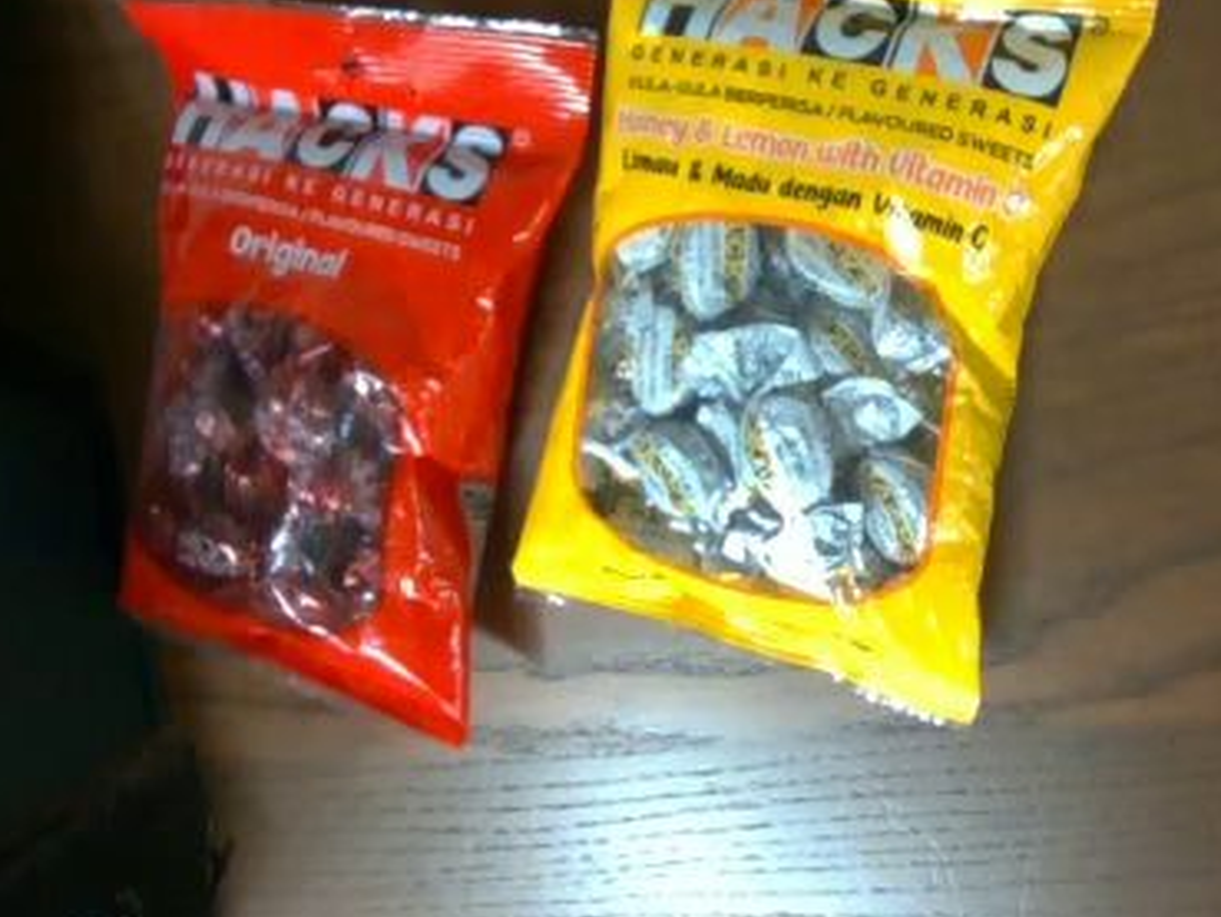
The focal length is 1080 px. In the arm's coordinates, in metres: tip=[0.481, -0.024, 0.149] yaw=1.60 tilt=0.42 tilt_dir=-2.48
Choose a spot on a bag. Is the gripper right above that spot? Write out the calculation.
Bag: pixel (881, 21)
Spot straight below the gripper: (882, 528)
Error right in the image ≈ -0.002 m
Error up in the image ≈ 0.102 m
Image right, in the arm's axes = (cos(yaw), sin(yaw)) = (cos(1.60), sin(1.60)) = (-0.029, 1.000)
Image up, in the arm's axes = (-sin(yaw), cos(yaw)) = (-1.000, -0.029)
Move = error right × image right + error up × image up = -0.002 × (-0.029, 1.000) + 0.102 × (-1.000, -0.029) = (-0.102, -0.005) m
Target = tip + move = (0.481, -0.024) + (-0.102, -0.005) = (0.379, -0.029) m
Distance to move = √((-0.102)² + (-0.005)²) = 0.102 m
Lined up (within 0.02 m)? 0.102 ≥ 0.02, so no
